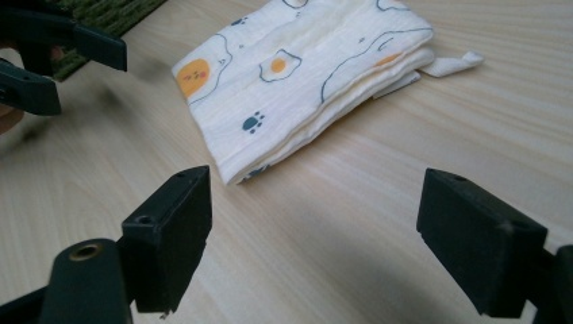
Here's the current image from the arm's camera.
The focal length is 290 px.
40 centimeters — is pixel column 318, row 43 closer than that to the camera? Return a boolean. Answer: True
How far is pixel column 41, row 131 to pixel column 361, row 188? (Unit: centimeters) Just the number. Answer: 31
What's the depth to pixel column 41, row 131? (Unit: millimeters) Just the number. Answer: 285
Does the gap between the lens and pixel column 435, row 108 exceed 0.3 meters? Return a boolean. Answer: False
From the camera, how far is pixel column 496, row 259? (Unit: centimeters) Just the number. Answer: 6
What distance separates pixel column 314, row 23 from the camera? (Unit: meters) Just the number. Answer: 0.20
